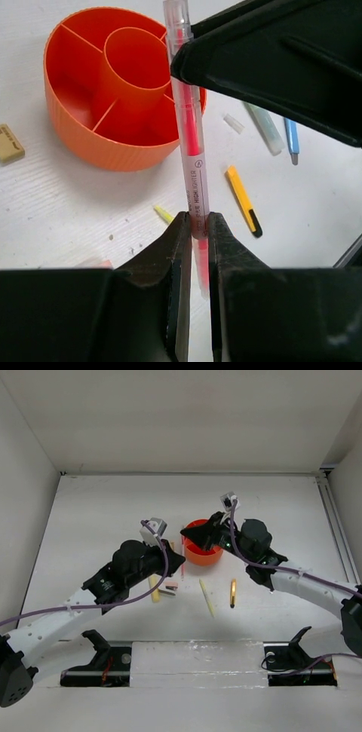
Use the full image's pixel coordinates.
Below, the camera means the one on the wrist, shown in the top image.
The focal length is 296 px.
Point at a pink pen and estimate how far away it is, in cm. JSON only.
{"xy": [188, 152], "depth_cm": 12.5}
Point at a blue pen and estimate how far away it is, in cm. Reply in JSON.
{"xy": [292, 140], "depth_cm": 47.8}
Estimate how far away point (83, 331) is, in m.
0.032
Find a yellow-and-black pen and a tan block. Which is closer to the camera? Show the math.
Yellow-and-black pen: at (243, 200), depth ≈ 39.9 cm
Tan block: at (2, 141), depth ≈ 28.0 cm
Comparison: 28.0 < 39.9
Answer: tan block
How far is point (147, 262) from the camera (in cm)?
8.3
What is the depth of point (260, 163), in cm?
44.0
